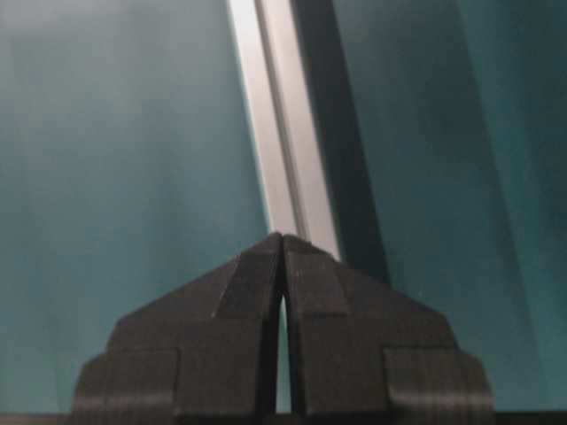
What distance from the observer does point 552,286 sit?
0.30m

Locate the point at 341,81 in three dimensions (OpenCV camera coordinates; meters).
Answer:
(0.035, -0.078, 0.323)

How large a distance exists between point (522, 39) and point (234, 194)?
0.583ft

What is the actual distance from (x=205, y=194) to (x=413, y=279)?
125mm

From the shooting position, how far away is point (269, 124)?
0.919 feet

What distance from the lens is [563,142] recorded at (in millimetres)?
302

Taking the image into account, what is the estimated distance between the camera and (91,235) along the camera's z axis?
336 mm

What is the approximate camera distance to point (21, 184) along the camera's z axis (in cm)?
34.3

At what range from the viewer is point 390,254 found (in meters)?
0.31

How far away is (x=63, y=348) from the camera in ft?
1.09

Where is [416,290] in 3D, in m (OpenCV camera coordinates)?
(0.073, 0.037, 0.308)

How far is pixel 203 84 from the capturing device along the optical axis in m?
0.33

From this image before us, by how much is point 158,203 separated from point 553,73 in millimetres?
228

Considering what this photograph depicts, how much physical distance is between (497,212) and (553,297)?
0.170 ft

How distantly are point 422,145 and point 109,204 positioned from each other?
0.18m

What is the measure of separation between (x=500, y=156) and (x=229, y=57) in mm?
161

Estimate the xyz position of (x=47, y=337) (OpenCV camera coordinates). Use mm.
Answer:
(-135, 68, 334)

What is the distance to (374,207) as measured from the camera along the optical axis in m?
0.32
